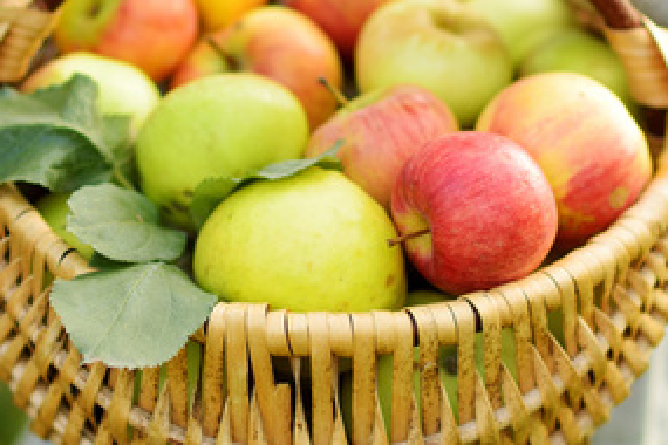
i need the depth for the red apple at (575, 146)
No need to be exact.
I'd say 28 inches.

How long would a straight line from the red apple at (575, 146) to the apple at (301, 247) be? No need to be exact.
Close to 4 inches.

the depth at point (315, 366)? No need to be exact.
Its depth is about 25 inches.

